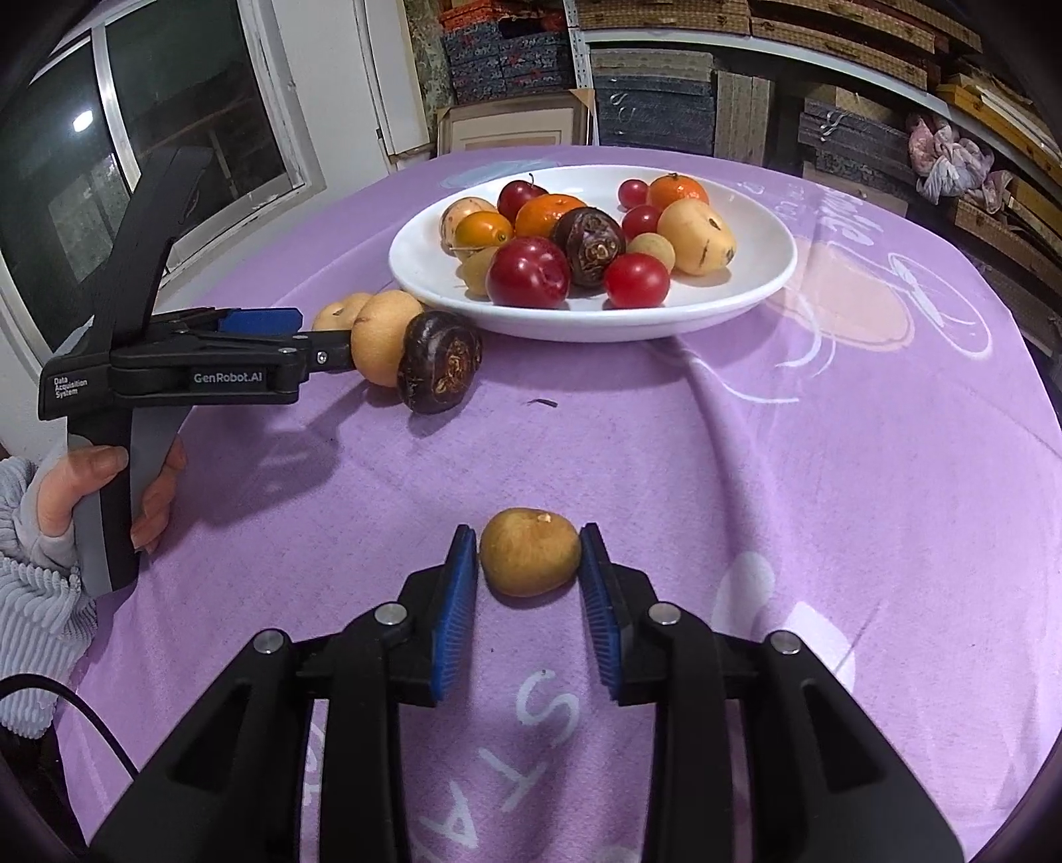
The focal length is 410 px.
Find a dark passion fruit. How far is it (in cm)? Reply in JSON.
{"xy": [440, 346], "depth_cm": 15.5}
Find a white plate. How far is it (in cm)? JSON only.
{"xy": [764, 259], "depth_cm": 19.7}
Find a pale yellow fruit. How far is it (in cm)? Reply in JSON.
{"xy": [702, 241], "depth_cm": 18.5}
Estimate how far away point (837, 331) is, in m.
0.183
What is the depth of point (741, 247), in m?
0.223
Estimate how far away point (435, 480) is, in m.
0.158
